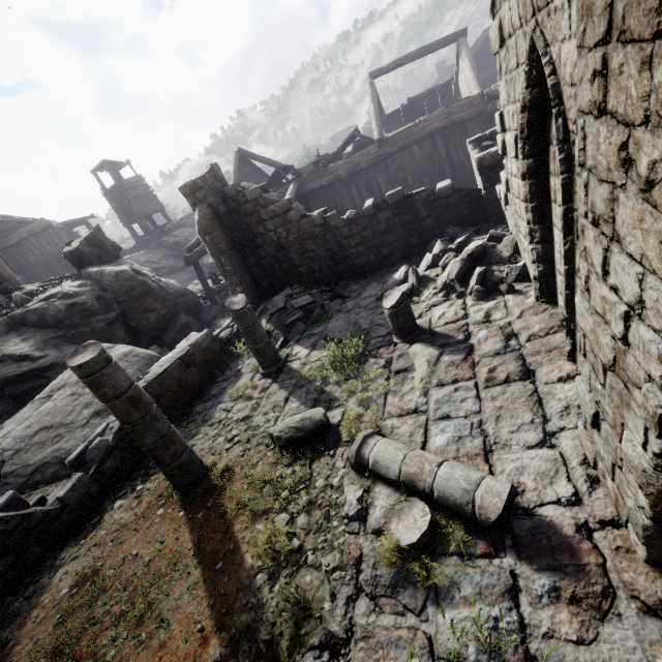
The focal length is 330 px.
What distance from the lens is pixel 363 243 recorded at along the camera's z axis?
12102 millimetres

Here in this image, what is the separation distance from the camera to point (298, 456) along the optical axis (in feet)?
19.6

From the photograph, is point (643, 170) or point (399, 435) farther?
point (399, 435)

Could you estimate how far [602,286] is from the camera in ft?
8.04

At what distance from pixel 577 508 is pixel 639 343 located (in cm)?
242

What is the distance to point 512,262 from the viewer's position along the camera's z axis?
8.09m

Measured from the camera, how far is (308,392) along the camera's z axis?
7637 mm

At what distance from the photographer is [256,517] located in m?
5.11

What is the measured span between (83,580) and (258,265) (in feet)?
34.4

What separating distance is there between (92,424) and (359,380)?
7.69m

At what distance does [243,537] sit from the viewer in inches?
192

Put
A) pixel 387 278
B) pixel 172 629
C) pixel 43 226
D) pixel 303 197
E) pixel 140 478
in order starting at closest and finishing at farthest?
pixel 172 629, pixel 140 478, pixel 387 278, pixel 303 197, pixel 43 226

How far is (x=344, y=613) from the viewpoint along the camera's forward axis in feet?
11.9

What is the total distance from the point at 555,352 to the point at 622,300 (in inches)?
141

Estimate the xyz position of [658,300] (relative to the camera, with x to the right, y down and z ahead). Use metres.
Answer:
(1.80, -0.17, 1.82)

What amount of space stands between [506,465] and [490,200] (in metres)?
8.61

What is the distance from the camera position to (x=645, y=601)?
282 centimetres

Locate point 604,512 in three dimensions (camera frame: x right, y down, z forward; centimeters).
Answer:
(284, 189, 344)

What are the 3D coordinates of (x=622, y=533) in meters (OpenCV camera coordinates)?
(2.86, 1.99, 3.26)

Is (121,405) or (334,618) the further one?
(121,405)

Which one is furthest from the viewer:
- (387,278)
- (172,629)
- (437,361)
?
(387,278)

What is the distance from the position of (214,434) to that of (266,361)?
2277 millimetres

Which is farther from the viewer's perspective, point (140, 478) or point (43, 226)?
point (43, 226)
